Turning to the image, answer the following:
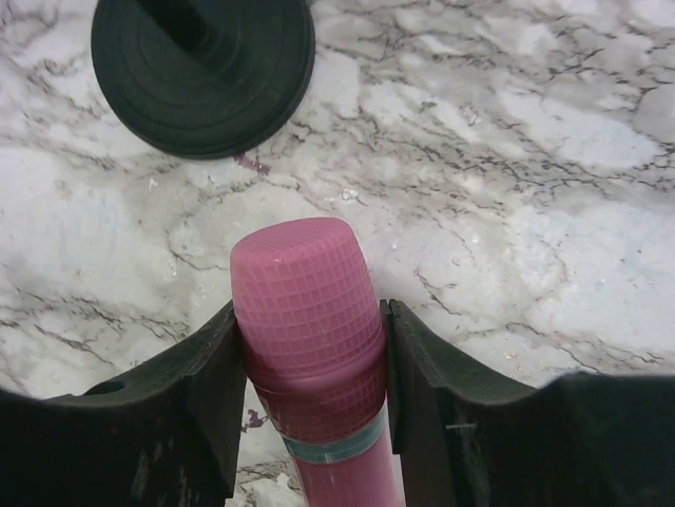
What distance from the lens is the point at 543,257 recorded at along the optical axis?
194mm

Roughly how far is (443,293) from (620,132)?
0.111 meters

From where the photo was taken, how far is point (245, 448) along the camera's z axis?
0.368 ft

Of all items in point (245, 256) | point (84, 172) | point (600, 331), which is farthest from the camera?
point (84, 172)

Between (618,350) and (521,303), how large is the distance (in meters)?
0.049

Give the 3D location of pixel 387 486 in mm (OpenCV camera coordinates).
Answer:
(16, 77, 138)

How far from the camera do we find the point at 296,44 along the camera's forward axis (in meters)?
0.194

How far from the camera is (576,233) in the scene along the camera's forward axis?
0.193m

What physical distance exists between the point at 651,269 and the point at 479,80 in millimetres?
119

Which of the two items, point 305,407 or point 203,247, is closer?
point 305,407

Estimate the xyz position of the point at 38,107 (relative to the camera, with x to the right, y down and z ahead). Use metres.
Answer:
(-0.161, -0.079, 0.217)

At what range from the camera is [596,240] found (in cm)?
19.2

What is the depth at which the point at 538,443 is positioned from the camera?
0.039m

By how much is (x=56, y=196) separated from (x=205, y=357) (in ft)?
0.592

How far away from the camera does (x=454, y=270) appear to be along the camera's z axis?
19.8 centimetres

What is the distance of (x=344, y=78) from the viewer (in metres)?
0.202

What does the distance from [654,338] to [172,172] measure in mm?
247

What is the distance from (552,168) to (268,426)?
187 mm

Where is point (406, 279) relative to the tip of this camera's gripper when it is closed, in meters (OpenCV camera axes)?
(0.038, -0.009, 0.051)

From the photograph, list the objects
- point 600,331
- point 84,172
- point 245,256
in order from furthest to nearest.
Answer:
1. point 84,172
2. point 600,331
3. point 245,256

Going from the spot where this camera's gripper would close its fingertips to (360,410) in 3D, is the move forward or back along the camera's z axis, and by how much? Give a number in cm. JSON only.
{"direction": "back", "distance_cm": 3.1}

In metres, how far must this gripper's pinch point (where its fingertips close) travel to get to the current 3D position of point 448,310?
0.076

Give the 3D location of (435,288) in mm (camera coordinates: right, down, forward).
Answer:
(45, 15, 199)

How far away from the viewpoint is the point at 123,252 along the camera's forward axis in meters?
0.214

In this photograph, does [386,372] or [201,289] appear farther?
[201,289]

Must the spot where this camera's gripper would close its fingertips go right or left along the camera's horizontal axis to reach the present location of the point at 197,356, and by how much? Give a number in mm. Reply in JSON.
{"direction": "left", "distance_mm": 27}

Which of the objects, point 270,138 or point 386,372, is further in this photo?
point 270,138
